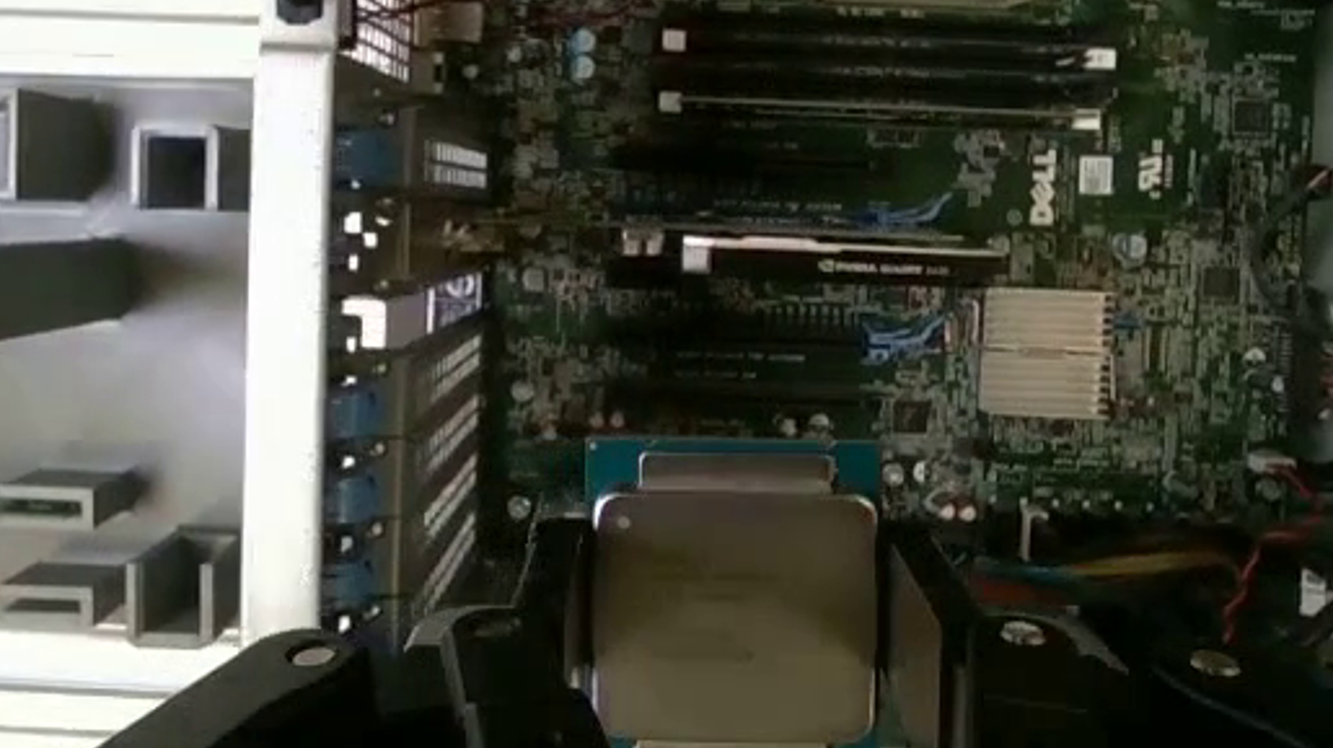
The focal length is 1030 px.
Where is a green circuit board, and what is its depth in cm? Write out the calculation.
Location: (1132, 208)
Endpoints: (469, 77), (1313, 77)
Size in the image = 1313 − 469 = 844 px
Actual size ≈ 29.6 cm
Distance from the camera = focal length × actual size / size in the image = 1030 × 29.6 / 844 = 36.1 cm
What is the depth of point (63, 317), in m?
0.346
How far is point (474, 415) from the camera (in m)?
0.346
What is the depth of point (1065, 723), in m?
0.092
